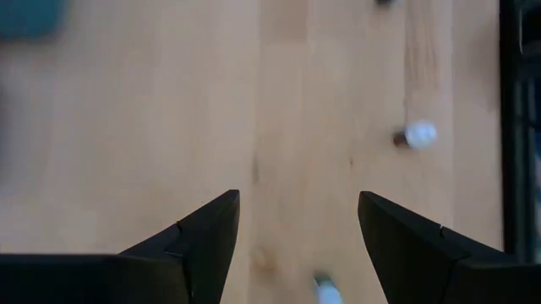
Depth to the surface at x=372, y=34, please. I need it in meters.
About 0.263 m.

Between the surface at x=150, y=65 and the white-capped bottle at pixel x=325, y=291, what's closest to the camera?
Looks like the white-capped bottle at pixel x=325, y=291.

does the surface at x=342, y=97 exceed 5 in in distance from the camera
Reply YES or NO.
YES

